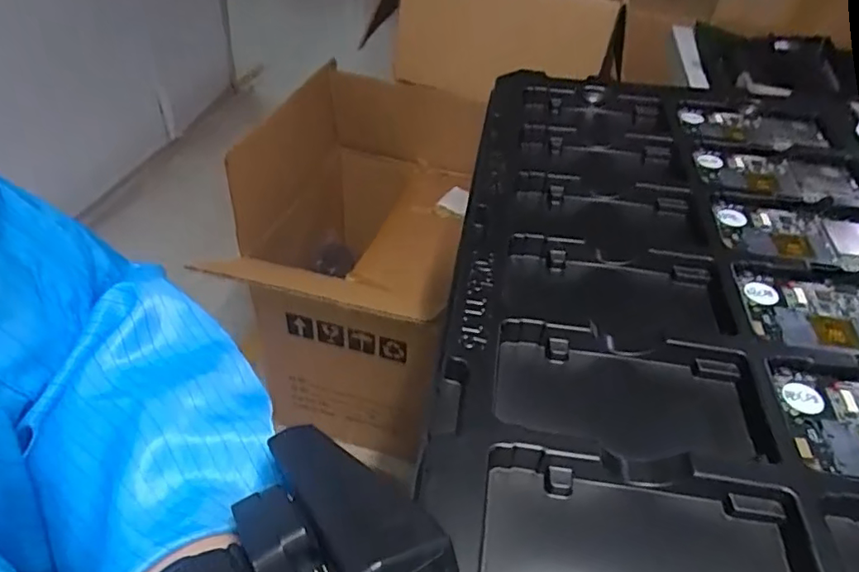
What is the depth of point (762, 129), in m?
0.510
